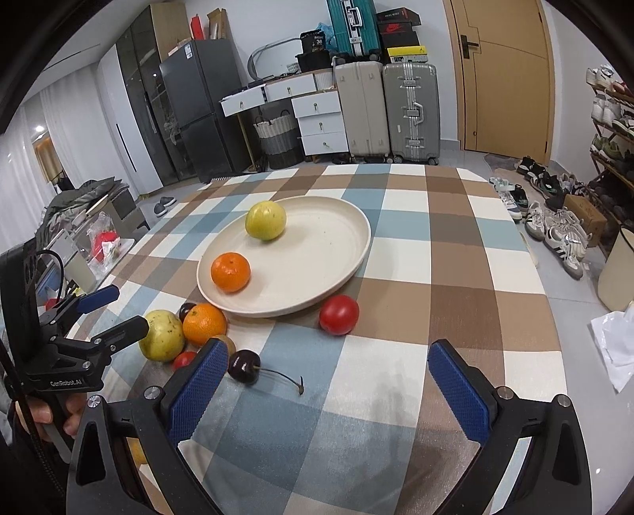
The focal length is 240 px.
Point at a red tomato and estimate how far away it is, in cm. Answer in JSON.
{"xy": [339, 314], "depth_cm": 17.8}
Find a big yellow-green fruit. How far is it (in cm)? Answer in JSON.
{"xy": [162, 334], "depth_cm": 17.1}
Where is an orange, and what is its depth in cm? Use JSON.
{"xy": [230, 271], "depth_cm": 22.4}
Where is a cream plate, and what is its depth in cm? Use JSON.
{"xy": [329, 246], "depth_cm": 27.1}
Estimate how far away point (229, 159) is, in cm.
183.1
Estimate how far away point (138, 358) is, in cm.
19.9
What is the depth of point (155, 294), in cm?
27.3
